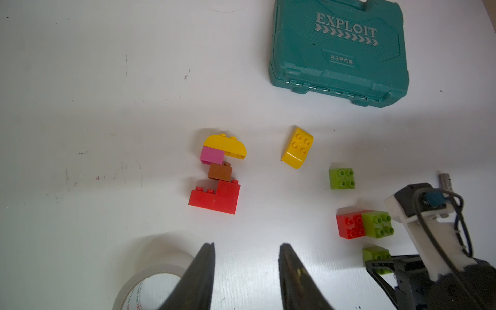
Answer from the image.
Would the claim 'the grey bolt at <445, 179> sits to the left of the green brick at <342, 178> from the camera's view' be accurate?
(1) yes
(2) no
Answer: 2
Where would you grab the grey bolt at <445, 179>, its right or left side, to pull it out toward the nearest side edge of the image?
(1) right
(2) left
Answer: 1
Taking min over x of the image's centre point and the green brick at <342, 178>, which would be picked, the object or the centre?
(1) the object
(2) the centre
Answer: 2
